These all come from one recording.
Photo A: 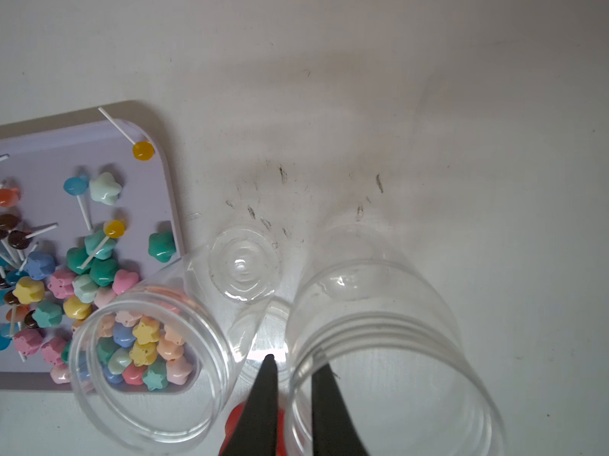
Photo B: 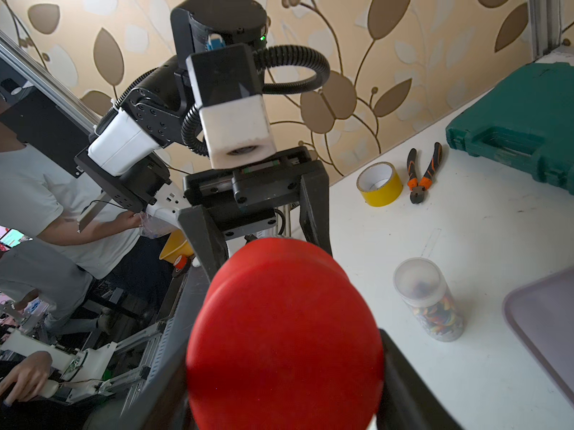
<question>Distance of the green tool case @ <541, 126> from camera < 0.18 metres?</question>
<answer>No</answer>
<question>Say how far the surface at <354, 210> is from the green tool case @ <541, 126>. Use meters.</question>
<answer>0.331 metres</answer>
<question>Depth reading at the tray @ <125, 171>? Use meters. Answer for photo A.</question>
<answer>0.200 metres</answer>
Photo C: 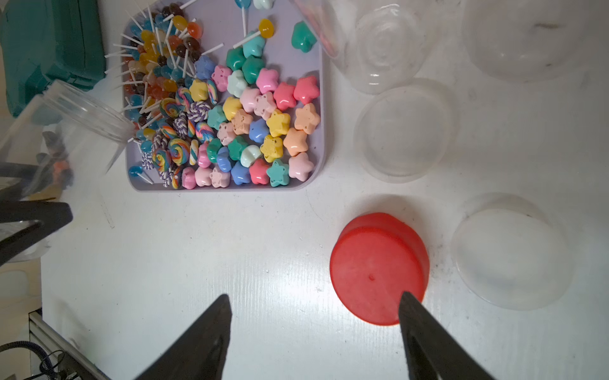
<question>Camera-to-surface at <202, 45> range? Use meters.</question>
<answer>0.248 metres</answer>
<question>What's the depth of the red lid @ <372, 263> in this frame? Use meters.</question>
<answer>0.146 metres</answer>
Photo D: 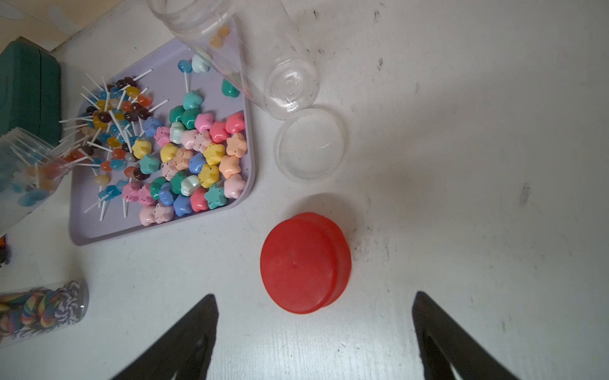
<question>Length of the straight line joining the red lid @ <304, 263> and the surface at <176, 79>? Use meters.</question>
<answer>0.279 metres</answer>
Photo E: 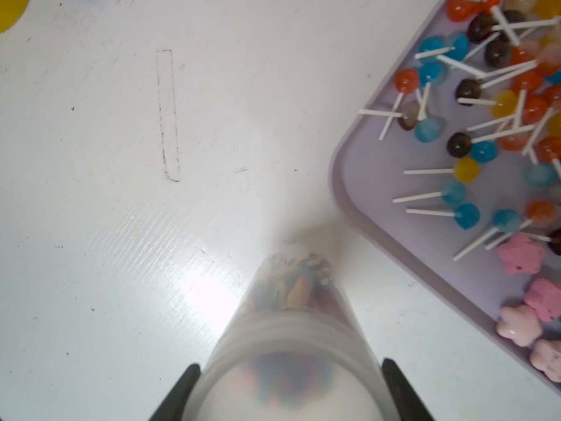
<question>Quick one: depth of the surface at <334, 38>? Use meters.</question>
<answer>0.196 metres</answer>
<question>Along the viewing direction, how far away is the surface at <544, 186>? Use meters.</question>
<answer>0.175 metres</answer>
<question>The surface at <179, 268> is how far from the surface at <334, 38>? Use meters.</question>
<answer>0.188 metres</answer>
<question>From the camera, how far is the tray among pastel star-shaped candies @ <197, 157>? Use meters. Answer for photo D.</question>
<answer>0.232 metres</answer>
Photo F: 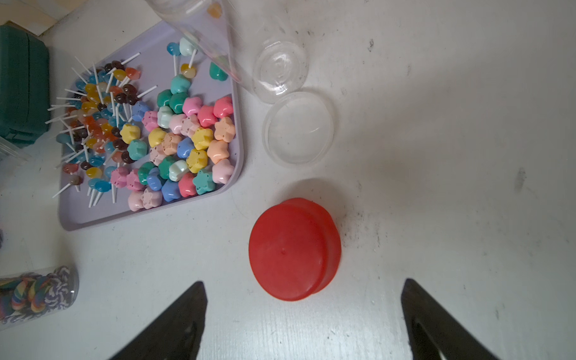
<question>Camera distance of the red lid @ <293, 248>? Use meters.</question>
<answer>0.156 metres</answer>
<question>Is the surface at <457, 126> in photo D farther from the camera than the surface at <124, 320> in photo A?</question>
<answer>No</answer>
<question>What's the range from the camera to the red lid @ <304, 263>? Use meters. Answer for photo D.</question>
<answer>0.157 metres</answer>
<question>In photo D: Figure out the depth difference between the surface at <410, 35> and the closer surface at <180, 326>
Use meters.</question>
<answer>0.111 metres</answer>
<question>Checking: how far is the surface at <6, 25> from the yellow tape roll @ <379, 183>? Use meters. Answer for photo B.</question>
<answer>0.960 metres</answer>
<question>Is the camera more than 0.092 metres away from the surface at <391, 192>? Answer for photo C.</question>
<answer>Yes</answer>
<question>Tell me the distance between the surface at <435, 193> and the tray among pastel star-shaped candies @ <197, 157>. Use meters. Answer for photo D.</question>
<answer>0.231 metres</answer>
